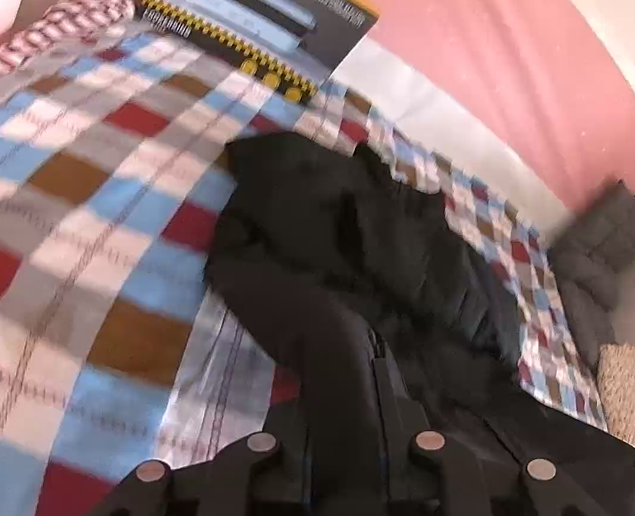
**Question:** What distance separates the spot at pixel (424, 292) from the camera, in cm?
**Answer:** Approximately 44.5 centimeters.

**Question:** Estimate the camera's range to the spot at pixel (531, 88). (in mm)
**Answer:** Approximately 793 millimeters.

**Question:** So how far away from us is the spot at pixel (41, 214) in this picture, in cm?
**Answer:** Approximately 26.1 centimeters.

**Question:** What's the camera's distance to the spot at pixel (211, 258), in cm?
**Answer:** Approximately 33.2 centimeters.

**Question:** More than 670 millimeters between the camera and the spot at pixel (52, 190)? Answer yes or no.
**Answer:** No.

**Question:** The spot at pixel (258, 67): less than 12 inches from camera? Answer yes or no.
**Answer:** No.

